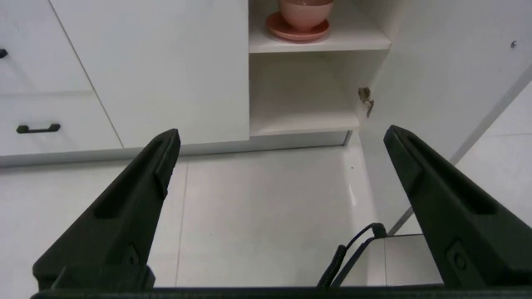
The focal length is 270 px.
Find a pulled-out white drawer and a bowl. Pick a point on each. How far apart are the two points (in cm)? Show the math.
Pulled-out white drawer: at (52, 123), depth ≈ 71.0 cm
Bowl: at (305, 12), depth ≈ 64.9 cm
Offset in the image plane ≈ 71.8 cm
Depth offset = 71.0 - 64.9 = 6.1 cm
Distance = √(offset in the image plane² + depth offset²) = √(71.8² + 6.1²) = 72.1 cm
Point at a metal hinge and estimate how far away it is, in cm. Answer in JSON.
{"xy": [364, 92], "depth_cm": 82.2}
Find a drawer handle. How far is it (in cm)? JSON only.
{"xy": [22, 129], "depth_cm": 69.7}
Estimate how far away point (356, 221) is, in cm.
78.8
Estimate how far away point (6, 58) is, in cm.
57.6
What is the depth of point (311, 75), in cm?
102.3
